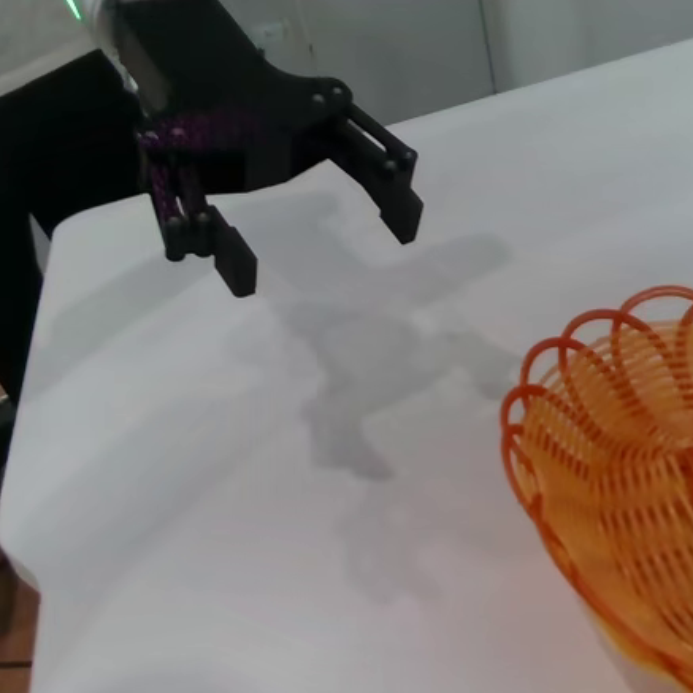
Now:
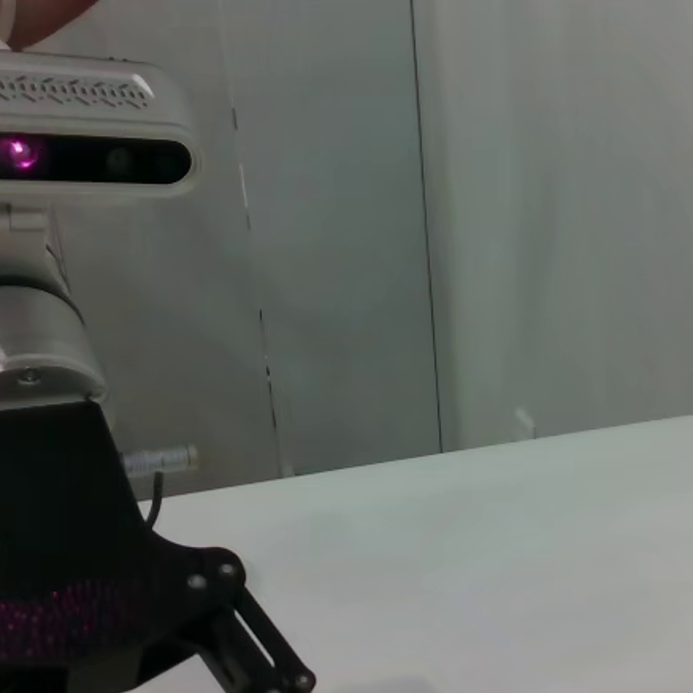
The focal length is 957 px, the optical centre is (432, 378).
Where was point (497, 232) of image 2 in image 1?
out of view
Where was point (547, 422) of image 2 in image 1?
hidden
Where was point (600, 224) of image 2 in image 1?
out of view
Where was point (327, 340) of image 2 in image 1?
[375, 50]
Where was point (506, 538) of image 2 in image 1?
[564, 143]
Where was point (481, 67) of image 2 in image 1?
out of view
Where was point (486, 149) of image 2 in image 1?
out of view
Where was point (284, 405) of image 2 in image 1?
hidden
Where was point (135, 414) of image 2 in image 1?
hidden
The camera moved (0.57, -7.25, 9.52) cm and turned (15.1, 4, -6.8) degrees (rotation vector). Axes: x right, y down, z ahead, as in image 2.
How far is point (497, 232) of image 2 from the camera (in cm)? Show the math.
In image 1: out of view, so can't triangulate
Depth ≈ 155.9 cm
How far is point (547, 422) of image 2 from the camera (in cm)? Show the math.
In image 1: hidden, so can't triangulate
Depth ≈ 148.1 cm
